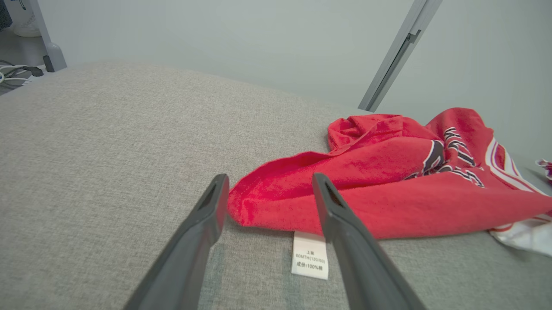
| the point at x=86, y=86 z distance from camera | 25 centimeters |
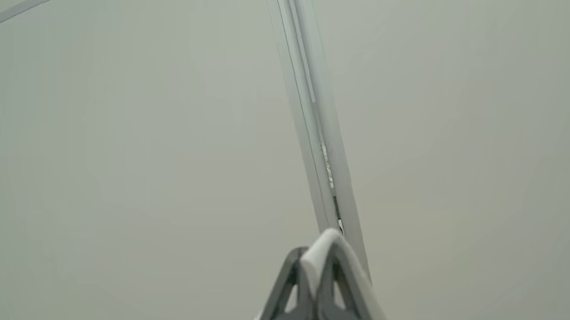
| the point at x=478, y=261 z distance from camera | 65 centimeters |
